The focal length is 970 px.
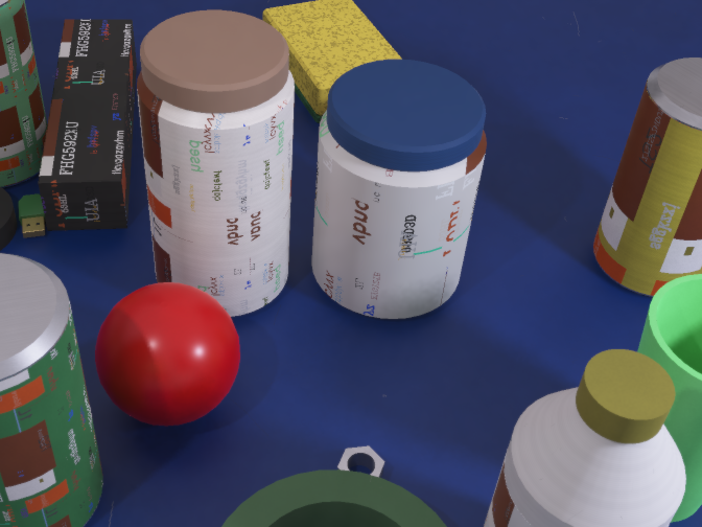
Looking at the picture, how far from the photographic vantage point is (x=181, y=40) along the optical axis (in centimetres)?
43.9

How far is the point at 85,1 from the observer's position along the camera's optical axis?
743 mm

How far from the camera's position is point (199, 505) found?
43.6 cm

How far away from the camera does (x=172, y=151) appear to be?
43.9 centimetres

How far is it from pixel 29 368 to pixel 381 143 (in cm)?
19.0

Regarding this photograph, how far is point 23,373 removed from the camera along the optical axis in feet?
1.106

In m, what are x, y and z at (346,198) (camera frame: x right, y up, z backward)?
(-0.002, 0.032, -0.473)

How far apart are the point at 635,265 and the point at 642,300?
0.082 ft

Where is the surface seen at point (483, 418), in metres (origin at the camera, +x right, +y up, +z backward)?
(0.066, -0.077, -0.482)

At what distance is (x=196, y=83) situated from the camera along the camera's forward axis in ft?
1.364

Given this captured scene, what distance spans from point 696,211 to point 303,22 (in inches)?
12.41

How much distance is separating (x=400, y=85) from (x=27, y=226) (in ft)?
0.752

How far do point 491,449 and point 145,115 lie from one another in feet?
0.745

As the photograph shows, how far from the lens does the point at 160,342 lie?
1.385 ft

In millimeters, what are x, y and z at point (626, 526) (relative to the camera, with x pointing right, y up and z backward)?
(93, -89, -327)

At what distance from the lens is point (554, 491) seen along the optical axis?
0.332 meters

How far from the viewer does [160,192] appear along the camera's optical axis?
46.5 cm
